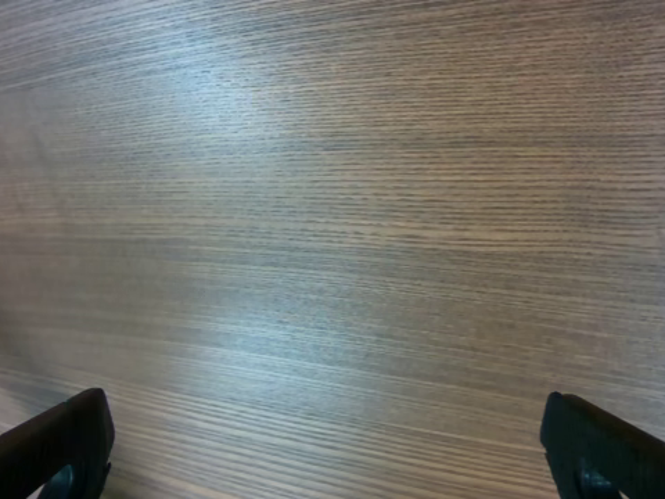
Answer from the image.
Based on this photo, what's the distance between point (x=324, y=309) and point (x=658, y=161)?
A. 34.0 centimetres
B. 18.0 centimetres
B.

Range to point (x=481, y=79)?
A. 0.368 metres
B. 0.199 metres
B.

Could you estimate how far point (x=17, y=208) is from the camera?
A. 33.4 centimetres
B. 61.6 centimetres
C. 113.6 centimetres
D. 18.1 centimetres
A.

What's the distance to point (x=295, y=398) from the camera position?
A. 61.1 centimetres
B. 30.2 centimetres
B.

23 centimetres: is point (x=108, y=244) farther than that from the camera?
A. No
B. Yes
B.

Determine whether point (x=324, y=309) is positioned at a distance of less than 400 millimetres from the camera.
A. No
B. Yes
B.

